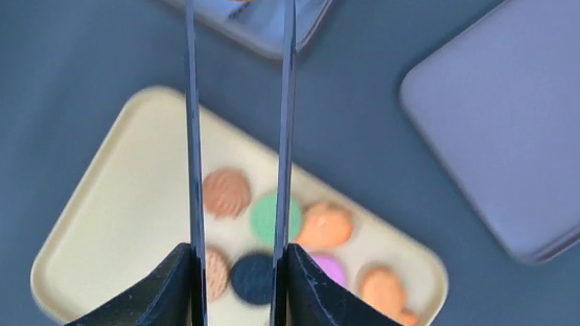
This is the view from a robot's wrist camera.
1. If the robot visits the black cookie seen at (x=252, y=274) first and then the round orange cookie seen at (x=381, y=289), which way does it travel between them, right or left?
Right
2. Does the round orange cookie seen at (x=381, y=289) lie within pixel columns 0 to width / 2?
No
